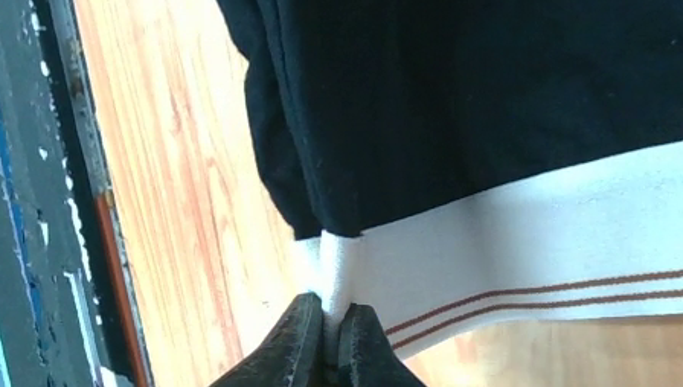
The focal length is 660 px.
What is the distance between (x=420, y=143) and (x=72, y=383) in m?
0.28

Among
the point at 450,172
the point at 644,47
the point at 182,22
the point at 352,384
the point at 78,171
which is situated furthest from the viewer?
the point at 78,171

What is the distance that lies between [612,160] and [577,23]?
0.03 m

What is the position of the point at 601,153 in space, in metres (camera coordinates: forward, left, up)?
(0.156, -0.063, 0.010)

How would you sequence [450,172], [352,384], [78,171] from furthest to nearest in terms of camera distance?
[78,171]
[450,172]
[352,384]

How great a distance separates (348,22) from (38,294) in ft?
0.94

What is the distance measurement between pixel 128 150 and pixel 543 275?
0.20 meters

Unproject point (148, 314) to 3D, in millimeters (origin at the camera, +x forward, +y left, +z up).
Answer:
(300, 88, -56)

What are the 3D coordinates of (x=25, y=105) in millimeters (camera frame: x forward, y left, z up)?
(356, 168, 46)

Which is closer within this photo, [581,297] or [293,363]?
[293,363]

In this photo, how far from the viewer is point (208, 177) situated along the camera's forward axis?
263 mm

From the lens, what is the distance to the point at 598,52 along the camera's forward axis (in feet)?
0.51

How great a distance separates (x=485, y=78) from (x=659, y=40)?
1.66 inches

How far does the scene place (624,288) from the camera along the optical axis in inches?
6.09

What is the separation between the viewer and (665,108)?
0.481ft

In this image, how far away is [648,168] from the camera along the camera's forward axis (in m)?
0.15

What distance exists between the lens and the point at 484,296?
0.17 m

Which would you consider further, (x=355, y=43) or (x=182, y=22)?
(x=182, y=22)

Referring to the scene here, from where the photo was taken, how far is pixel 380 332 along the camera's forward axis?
0.12m

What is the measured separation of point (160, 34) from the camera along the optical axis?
27.3 cm

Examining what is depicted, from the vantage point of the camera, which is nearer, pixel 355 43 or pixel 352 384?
pixel 352 384

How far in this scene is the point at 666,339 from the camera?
0.506 feet

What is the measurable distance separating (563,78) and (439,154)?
1.39 inches
